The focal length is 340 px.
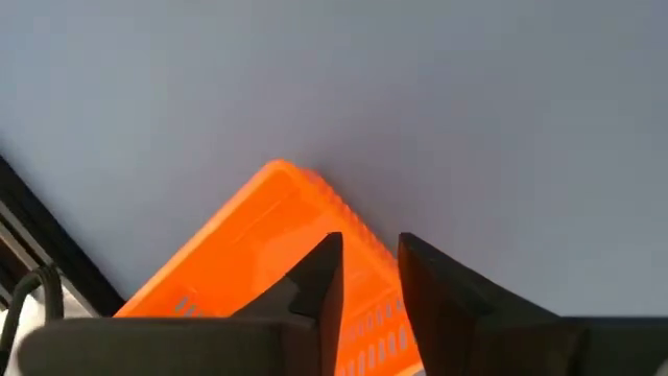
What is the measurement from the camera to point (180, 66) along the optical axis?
18.8 centimetres

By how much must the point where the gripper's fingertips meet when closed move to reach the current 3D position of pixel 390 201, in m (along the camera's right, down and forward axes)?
(0.021, -0.014, 0.084)

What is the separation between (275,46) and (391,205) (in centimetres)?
10.7

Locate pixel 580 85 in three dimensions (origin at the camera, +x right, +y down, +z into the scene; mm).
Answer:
(118, -52, 162)

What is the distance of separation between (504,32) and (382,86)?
6.2 cm

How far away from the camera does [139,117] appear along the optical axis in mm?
201

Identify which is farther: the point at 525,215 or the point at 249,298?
the point at 249,298

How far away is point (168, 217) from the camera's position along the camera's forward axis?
22.1 centimetres

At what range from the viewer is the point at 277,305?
0.204 feet

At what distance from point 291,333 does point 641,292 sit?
0.23 metres

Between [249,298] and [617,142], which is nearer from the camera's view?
[617,142]

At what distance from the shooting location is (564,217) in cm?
18.2

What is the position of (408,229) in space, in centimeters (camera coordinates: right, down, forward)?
(4.2, 2.2, 19.7)

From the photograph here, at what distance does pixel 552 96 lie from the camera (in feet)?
0.54

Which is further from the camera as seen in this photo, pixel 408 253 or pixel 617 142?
pixel 617 142

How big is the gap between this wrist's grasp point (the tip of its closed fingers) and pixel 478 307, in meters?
0.05

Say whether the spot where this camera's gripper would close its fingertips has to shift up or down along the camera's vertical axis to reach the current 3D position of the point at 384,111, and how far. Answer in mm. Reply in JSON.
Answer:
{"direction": "up", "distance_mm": 62}

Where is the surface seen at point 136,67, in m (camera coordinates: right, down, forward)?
(-0.115, -0.071, 0.191)

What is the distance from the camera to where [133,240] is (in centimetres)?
23.0

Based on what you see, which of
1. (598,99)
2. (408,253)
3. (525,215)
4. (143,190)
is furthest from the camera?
(143,190)

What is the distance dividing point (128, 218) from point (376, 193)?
166 mm

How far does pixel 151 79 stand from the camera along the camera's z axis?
19.2 cm

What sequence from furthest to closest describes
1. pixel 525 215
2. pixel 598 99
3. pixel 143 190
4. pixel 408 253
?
pixel 143 190 → pixel 525 215 → pixel 598 99 → pixel 408 253

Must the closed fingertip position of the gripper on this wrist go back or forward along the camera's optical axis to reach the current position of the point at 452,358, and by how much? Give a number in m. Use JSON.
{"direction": "back", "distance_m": 0.045}

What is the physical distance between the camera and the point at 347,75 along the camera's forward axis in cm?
17.6

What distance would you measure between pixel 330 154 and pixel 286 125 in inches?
1.15
